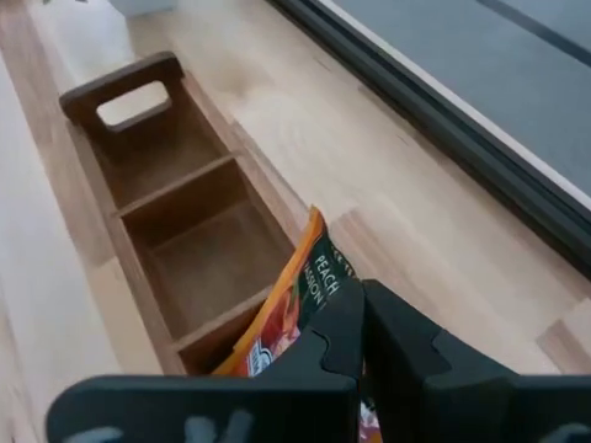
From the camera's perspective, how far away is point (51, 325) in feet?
0.75

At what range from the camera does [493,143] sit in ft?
0.78

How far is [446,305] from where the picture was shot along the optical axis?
20.4 centimetres

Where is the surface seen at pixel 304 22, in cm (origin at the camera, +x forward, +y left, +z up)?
(33.9, -0.8, 16.8)

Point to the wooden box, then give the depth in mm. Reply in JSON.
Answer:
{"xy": [174, 211], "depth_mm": 218}

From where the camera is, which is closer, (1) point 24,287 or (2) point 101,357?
(2) point 101,357

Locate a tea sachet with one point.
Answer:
[296, 302]

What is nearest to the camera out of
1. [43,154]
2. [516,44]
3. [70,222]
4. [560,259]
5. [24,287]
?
[560,259]

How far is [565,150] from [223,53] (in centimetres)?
127.8

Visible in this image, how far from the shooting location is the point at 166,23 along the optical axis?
371 millimetres

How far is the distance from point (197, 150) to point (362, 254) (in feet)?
0.42

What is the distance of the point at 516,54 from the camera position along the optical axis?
58.01 inches

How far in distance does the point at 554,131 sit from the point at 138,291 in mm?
1464

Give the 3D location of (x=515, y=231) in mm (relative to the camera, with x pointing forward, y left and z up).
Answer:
(221, -127, -6)

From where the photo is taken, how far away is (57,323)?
0.748 feet

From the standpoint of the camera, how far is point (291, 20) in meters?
0.35

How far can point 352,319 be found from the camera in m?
0.08

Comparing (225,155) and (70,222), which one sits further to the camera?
(70,222)

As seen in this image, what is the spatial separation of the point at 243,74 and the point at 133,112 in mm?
89
